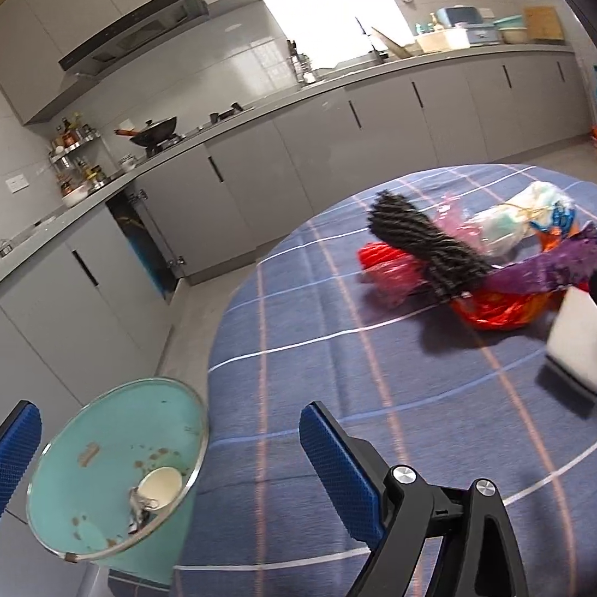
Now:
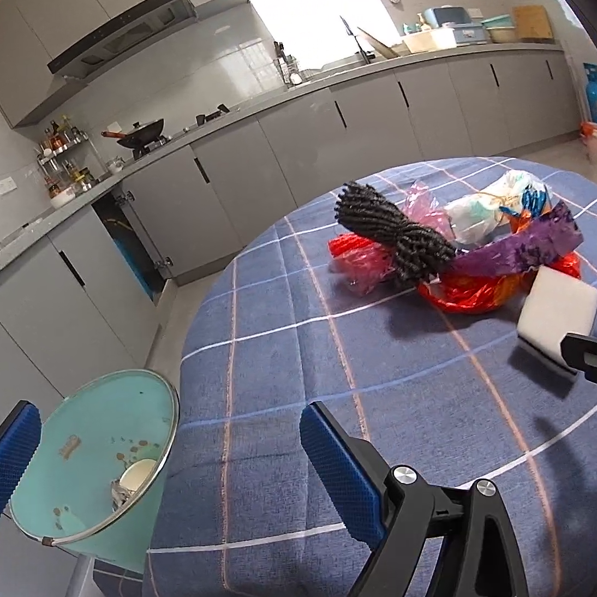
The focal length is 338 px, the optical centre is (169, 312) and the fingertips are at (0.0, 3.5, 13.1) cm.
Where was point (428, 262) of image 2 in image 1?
[463, 279]
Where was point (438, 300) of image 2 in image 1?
[470, 317]
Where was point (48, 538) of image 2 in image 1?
[71, 554]
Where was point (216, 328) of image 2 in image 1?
[245, 337]
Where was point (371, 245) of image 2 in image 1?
[402, 256]
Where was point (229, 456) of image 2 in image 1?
[264, 476]
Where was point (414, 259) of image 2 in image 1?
[450, 275]
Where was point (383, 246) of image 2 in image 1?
[416, 259]
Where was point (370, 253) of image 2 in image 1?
[402, 265]
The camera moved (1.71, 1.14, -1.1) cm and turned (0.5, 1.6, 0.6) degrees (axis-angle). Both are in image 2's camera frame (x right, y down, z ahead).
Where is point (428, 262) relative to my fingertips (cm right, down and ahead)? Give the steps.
In image 1: (463, 279)
Lens distortion: too large to triangulate
Depth by eye ≈ 18.2 cm
Right of the camera ≈ 18.0 cm
Down from the camera ≈ -3.5 cm
From the fingertips = (right, down, depth) - fingertips = (18.0, -3.5, 18.2) - (0.0, 3.5, 13.1) = (18.0, -7.0, 5.1) cm
Between the fingers? no
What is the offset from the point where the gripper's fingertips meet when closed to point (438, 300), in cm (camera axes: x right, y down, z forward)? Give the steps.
In image 1: (470, 317)
Lens distortion: too large to triangulate
Depth by eye ≈ 18.5 cm
Right of the camera ≈ 19.3 cm
Down from the camera ≈ -0.8 cm
From the fingertips = (right, down, depth) - fingertips = (19.3, -0.8, 18.5) - (0.0, 3.5, 13.1) = (19.3, -4.3, 5.4) cm
Between the fingers? no
